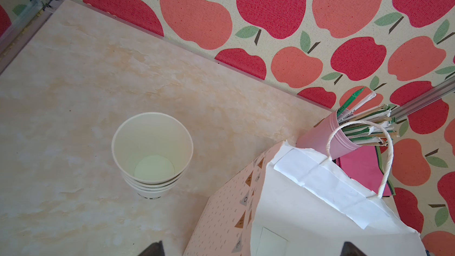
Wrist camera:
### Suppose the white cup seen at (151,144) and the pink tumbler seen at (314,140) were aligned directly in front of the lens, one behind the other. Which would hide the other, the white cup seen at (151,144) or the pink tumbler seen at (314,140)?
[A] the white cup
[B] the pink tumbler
A

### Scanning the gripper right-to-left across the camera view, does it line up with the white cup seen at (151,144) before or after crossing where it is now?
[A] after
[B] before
A

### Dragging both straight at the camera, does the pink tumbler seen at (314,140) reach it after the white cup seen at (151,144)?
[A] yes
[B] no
A

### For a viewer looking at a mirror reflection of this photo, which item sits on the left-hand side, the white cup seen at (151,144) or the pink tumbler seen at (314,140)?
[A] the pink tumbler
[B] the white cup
A

